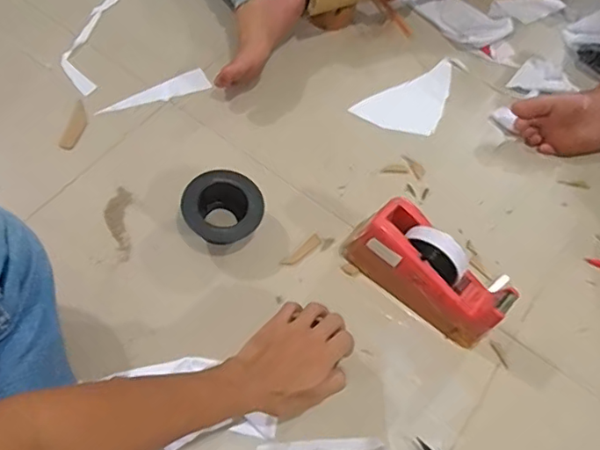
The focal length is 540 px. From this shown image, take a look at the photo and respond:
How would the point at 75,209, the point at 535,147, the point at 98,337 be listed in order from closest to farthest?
the point at 98,337
the point at 75,209
the point at 535,147

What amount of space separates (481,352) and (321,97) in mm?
452

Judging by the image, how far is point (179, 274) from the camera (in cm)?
71.6

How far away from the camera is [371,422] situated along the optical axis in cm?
66.4

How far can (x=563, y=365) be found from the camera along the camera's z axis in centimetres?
74.2

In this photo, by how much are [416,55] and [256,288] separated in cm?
53.1

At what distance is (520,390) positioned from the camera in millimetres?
719

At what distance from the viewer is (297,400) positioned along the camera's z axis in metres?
0.578

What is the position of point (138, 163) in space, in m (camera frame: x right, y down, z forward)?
(-0.243, -0.093, 0.784)

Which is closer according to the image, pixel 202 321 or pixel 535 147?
pixel 202 321

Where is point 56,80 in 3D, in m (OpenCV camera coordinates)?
(-0.472, -0.281, 0.988)

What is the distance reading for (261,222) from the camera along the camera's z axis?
75.9 centimetres

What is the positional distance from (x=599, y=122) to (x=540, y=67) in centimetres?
18.0

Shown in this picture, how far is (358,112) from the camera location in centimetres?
89.8

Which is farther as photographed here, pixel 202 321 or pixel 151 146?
pixel 151 146

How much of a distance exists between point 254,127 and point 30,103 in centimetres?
47.0

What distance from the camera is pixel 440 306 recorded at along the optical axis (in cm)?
70.9

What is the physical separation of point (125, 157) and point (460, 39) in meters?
0.637

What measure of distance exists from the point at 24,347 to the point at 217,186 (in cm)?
32.9

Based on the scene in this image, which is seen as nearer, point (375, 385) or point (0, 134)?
point (375, 385)

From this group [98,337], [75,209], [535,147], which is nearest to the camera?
[98,337]

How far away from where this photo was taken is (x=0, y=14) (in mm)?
937

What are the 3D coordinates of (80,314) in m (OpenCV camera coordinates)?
(-0.280, 0.113, 0.662)
